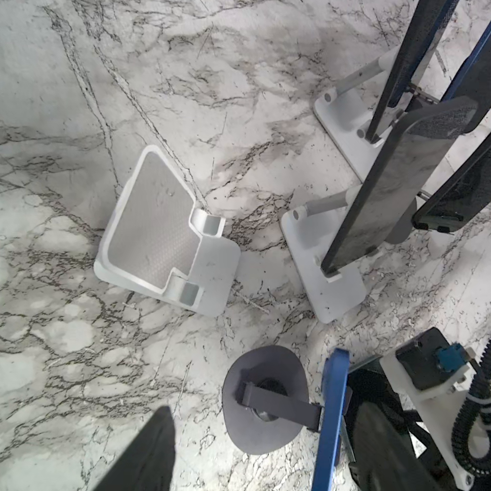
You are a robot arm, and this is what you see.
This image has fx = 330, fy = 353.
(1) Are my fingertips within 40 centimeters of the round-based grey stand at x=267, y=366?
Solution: Yes.
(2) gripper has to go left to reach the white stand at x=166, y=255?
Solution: Yes.
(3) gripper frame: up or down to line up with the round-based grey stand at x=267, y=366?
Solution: Down.
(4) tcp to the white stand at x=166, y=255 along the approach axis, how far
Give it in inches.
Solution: 4.7 inches.
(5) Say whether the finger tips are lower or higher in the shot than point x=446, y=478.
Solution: Higher.
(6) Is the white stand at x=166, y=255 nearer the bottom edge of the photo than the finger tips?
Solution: No.
